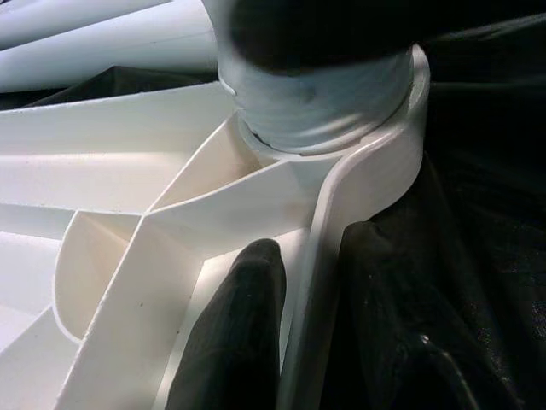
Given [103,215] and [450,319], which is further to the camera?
[103,215]

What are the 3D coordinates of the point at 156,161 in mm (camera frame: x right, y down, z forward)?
(-66, -24, 193)

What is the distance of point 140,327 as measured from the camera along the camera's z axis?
0.114 m

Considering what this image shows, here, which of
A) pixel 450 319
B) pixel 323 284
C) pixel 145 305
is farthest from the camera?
pixel 145 305

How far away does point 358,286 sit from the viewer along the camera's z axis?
7.4 cm

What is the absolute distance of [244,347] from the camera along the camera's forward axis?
0.060 m

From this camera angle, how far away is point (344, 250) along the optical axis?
0.290 ft

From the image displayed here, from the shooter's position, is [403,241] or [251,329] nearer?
[251,329]

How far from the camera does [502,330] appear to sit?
81 mm

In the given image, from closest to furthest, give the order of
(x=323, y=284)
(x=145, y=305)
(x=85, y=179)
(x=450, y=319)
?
(x=450, y=319) < (x=323, y=284) < (x=145, y=305) < (x=85, y=179)

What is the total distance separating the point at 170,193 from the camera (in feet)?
0.423

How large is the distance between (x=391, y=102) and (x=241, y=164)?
0.068 meters

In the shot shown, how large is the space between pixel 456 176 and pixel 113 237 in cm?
12.9

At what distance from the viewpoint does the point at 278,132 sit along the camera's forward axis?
96 millimetres

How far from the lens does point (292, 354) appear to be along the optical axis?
0.241ft

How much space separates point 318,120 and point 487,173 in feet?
0.179

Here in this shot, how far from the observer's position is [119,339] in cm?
10.6

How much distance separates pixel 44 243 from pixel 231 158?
123 millimetres

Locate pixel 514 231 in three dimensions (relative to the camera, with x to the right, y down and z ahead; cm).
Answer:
(6.4, 0.7, 9.2)

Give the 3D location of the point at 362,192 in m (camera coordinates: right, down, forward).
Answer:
(0.025, -0.003, 0.100)

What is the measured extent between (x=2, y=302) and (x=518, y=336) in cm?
21.1

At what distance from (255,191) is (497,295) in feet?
0.235

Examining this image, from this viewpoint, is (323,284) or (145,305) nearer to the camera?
(323,284)
